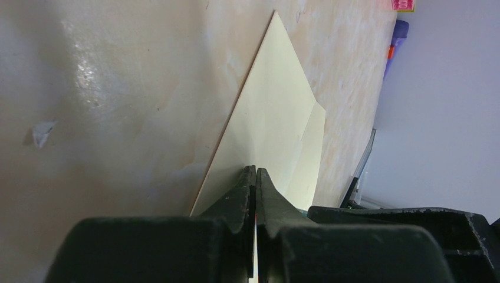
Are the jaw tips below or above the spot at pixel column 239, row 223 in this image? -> above
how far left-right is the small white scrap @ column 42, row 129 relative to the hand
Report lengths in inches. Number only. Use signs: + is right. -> -2.0
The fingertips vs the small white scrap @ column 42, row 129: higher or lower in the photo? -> lower
